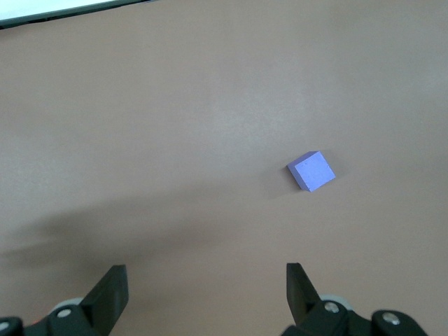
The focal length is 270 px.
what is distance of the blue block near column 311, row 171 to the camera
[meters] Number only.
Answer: 0.53
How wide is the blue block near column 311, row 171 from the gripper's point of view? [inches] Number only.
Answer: 3
